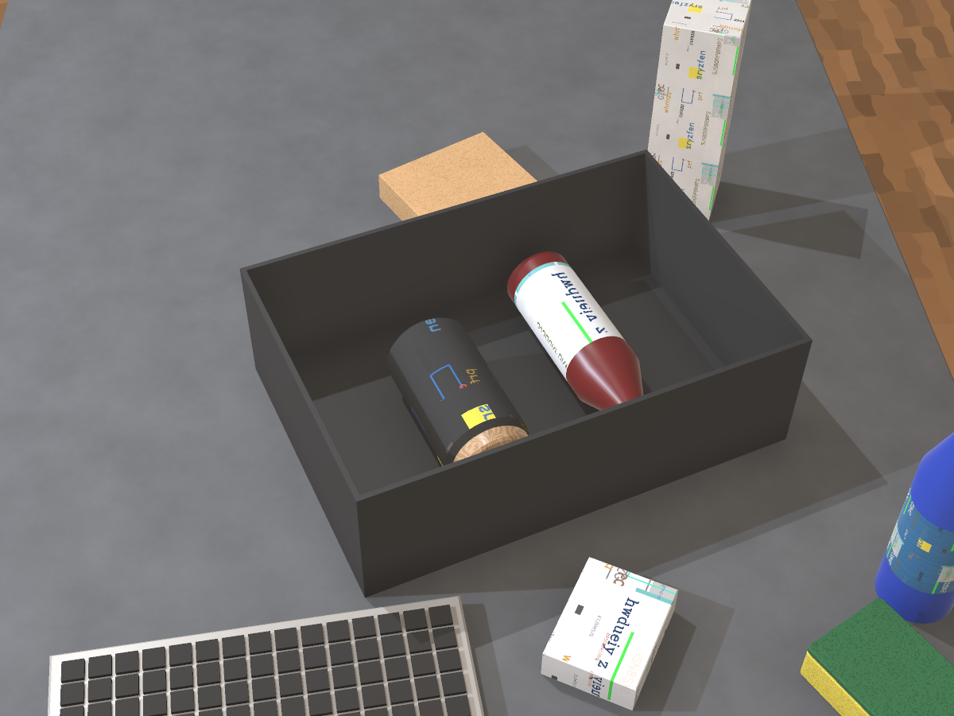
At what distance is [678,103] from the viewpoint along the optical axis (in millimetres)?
1252

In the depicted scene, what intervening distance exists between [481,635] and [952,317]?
168.4 cm

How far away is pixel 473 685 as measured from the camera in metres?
0.98

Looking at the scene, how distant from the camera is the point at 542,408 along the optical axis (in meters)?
1.17

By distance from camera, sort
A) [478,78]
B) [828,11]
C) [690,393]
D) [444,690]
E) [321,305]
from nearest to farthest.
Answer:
1. [444,690]
2. [690,393]
3. [321,305]
4. [478,78]
5. [828,11]

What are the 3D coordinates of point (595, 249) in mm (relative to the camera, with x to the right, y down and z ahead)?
(111, -102, 1284)

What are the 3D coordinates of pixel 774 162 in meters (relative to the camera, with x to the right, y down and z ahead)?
(0.305, -0.200, 1.406)

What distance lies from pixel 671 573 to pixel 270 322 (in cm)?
36.7

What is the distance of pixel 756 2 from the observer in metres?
1.61

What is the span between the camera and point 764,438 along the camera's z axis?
113.7 centimetres

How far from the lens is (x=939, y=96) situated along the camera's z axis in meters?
2.90

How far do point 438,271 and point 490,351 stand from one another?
0.08 metres

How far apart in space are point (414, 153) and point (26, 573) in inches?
23.26

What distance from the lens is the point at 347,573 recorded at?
1057mm

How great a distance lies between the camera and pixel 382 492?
0.96 m

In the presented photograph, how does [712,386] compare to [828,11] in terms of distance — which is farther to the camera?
[828,11]

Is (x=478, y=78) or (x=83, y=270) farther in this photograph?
(x=478, y=78)
